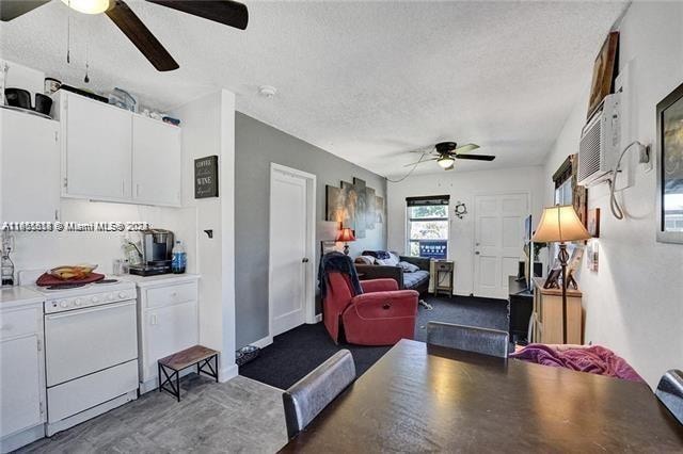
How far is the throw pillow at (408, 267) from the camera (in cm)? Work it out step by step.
Opposite edges: (398, 263), (418, 270)
Actual span ≈ 38.8 cm
Span in the image = √((418 - 398)² + (270 - 263)²) = 21 px
Focal length ≈ 300 px
Depth = focal length × actual span / span in the image = 300 × 38.8 / 21 = 554.3 cm
